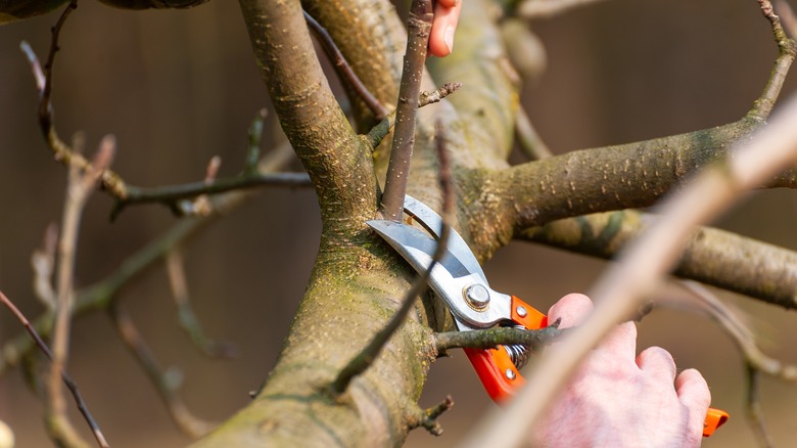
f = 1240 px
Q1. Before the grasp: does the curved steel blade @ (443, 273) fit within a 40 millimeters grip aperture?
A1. yes

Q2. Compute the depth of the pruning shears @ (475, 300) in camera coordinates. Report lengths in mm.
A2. approximately 612 millimeters

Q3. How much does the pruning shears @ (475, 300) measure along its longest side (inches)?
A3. approximately 7.7 inches

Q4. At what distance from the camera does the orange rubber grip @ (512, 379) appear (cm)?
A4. approximately 60.0 centimeters

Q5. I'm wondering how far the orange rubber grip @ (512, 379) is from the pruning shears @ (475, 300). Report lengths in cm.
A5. approximately 4.3 centimeters

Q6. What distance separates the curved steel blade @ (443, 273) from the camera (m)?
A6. approximately 0.612 meters

